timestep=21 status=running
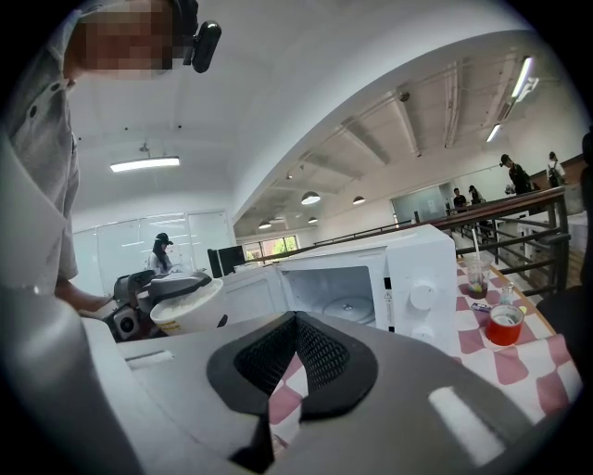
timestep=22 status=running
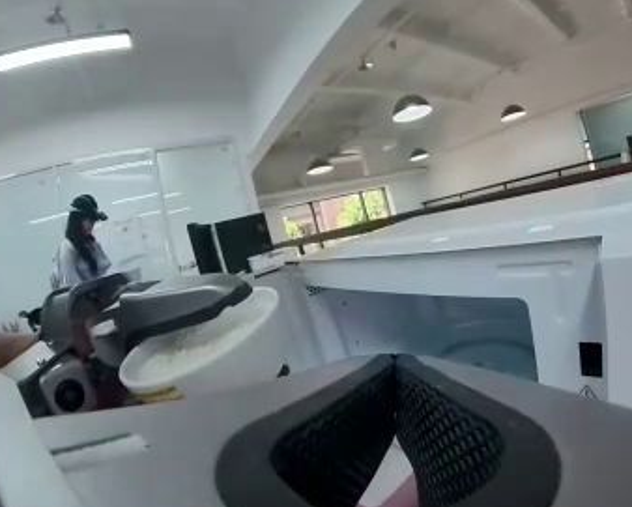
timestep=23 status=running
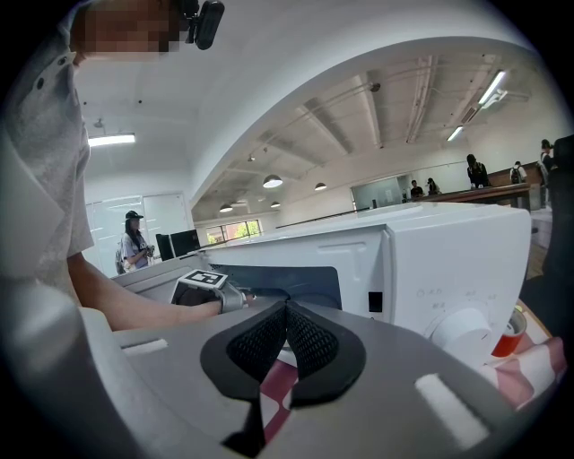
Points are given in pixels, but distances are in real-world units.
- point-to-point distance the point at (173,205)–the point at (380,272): 3.57m.
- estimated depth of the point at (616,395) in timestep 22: 0.07m.
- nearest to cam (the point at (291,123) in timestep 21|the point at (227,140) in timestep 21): The point at (291,123) in timestep 21.
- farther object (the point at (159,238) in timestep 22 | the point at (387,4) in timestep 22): The point at (159,238) in timestep 22.
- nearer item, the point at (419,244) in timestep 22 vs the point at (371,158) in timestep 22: The point at (419,244) in timestep 22.
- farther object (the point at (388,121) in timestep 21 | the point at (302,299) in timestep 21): The point at (388,121) in timestep 21.
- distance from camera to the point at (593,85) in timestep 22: 2.44m.
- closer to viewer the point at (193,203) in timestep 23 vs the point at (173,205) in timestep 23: The point at (173,205) in timestep 23.
